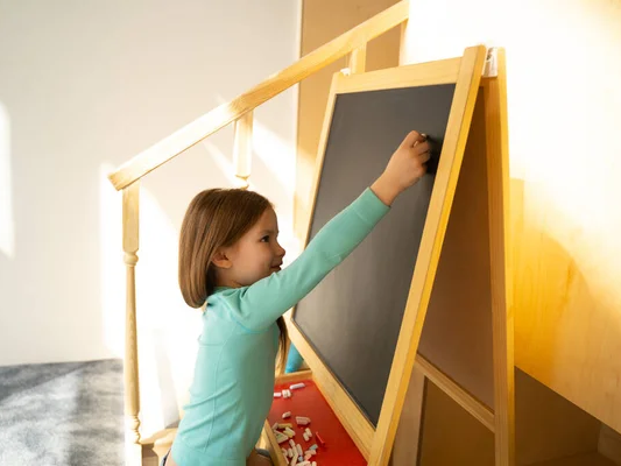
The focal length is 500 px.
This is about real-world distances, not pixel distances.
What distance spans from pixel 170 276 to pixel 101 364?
567 mm

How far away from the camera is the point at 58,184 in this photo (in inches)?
94.9

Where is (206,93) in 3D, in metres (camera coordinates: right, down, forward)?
(-0.52, -0.70, 2.49)

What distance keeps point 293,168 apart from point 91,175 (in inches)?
40.0

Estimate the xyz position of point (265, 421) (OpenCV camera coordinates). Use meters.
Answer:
(-0.11, 0.46, 1.22)

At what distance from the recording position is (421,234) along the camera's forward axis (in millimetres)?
917

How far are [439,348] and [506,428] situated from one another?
0.84 ft

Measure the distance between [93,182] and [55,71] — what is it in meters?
0.53

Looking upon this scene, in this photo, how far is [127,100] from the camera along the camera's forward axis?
2411 millimetres

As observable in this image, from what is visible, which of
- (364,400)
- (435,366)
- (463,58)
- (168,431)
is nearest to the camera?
(463,58)

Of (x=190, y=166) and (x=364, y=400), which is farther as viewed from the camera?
(x=190, y=166)

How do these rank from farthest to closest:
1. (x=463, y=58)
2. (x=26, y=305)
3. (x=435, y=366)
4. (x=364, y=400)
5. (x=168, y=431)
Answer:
(x=26, y=305) > (x=168, y=431) > (x=435, y=366) > (x=364, y=400) > (x=463, y=58)

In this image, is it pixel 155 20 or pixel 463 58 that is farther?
pixel 155 20

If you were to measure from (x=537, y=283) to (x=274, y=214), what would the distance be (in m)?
0.60

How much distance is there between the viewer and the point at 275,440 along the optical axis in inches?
46.7

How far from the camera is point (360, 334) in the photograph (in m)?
1.10

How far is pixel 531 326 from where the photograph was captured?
1073 mm

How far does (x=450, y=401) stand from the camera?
1.53m

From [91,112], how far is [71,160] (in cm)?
25

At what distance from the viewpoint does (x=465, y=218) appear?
1.02 metres

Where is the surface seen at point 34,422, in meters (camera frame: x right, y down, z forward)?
(-1.12, 0.77, 2.01)

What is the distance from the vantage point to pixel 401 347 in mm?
874

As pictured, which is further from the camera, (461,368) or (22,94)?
(22,94)
